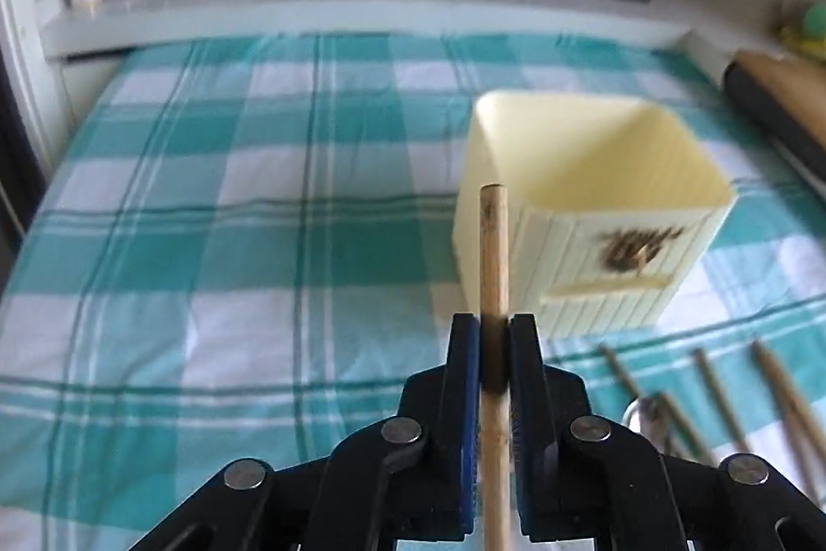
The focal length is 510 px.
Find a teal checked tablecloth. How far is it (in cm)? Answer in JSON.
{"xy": [205, 280], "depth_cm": 33.3}
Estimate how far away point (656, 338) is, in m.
0.37
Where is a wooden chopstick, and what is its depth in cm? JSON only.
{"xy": [495, 257], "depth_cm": 13.7}
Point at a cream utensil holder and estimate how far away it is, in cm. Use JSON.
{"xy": [596, 225], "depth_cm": 27.5}
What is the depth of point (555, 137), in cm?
37.9
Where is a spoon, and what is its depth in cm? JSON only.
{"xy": [654, 413], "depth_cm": 29.3}
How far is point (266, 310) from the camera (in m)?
0.33
